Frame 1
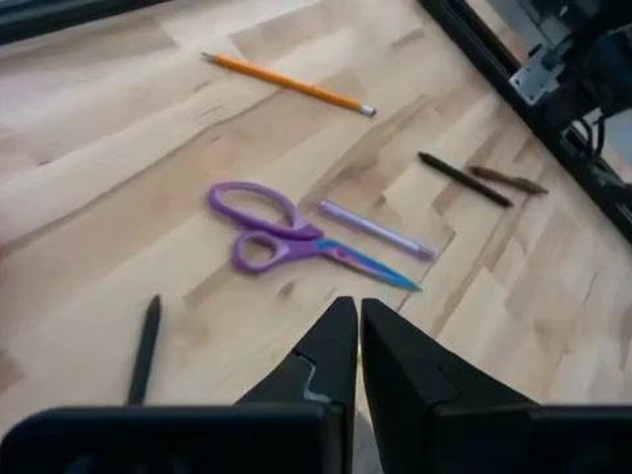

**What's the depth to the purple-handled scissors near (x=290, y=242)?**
13.8 inches

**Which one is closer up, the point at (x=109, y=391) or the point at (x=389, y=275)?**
The point at (x=109, y=391)

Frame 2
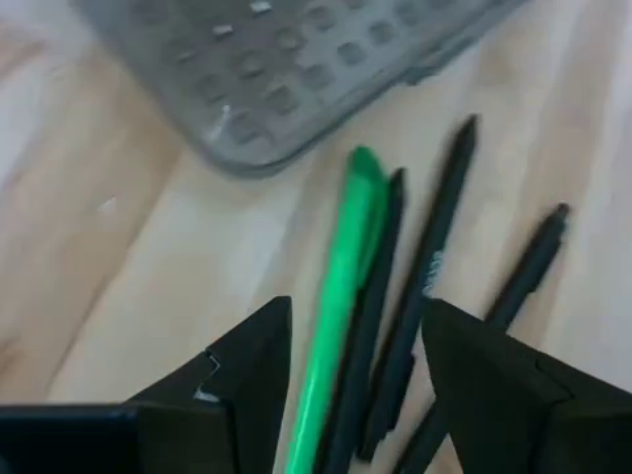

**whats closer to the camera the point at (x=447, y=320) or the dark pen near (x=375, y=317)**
The point at (x=447, y=320)

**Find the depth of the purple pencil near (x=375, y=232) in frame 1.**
15.8 inches

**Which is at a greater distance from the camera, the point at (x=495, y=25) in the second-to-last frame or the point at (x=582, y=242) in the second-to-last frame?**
The point at (x=495, y=25) in the second-to-last frame

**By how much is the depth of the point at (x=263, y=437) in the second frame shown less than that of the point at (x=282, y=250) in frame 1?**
10.6 inches

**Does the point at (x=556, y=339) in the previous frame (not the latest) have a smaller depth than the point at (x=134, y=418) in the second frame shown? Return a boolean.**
False

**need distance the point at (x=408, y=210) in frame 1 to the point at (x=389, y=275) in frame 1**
3.3 inches

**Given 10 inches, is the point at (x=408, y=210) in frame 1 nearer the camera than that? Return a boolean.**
False

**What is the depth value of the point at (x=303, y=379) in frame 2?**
6.1 inches

